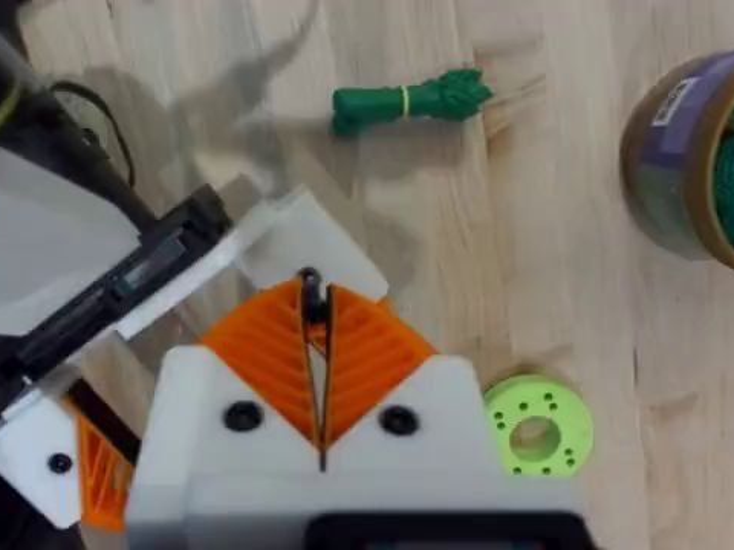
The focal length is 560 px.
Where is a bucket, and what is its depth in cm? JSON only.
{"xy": [679, 116], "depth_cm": 32.0}
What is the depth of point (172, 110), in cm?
37.4
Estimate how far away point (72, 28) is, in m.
0.362
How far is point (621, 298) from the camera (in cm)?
40.8
